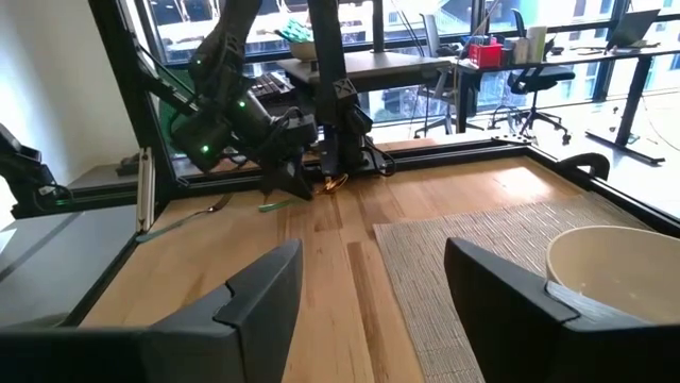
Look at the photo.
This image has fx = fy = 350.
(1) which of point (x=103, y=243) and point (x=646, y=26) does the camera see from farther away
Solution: Point (x=646, y=26).
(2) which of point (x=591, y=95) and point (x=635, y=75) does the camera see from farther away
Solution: Point (x=591, y=95).
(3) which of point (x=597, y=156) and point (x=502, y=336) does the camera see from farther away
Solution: Point (x=597, y=156).
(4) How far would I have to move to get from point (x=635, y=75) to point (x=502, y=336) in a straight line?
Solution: Around 3810mm.
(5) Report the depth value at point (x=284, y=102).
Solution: Around 1069mm.
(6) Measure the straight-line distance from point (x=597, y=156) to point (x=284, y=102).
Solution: Around 818mm.
